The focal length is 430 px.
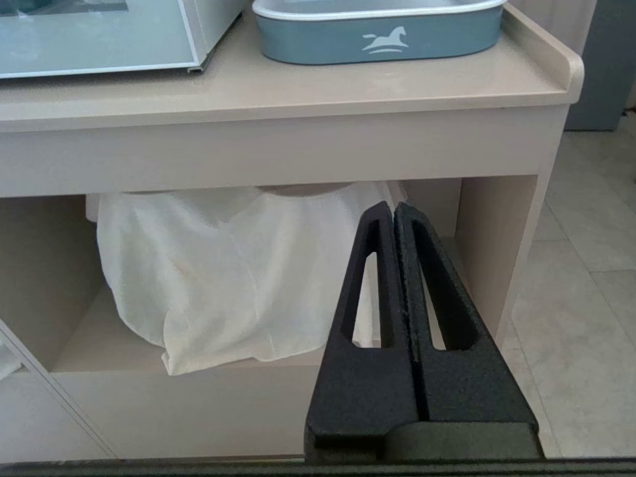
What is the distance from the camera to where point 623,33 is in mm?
1750

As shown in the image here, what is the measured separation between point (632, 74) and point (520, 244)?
6.203 feet

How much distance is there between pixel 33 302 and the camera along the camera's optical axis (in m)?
0.811

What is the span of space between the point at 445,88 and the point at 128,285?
619 millimetres

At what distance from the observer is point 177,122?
487 mm

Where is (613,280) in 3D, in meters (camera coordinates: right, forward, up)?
(0.967, 1.337, -0.137)

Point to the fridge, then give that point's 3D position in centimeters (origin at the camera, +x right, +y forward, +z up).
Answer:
(62, 39), at (-29.3, 53.1, 22.9)

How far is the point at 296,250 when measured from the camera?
71.3cm

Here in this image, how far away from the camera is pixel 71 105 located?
515 millimetres

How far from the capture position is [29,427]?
0.980 meters

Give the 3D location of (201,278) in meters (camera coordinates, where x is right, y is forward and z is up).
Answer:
(-0.197, 0.766, -0.068)

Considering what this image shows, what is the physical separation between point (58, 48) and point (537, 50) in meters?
0.563

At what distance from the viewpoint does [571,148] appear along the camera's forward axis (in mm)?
1906

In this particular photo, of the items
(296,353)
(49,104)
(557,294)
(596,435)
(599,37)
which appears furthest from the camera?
(599,37)

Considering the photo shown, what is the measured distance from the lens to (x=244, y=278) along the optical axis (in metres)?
0.752

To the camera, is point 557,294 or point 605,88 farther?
point 605,88

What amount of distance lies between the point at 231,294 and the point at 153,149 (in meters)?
0.324

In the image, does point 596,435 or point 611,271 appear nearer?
point 596,435
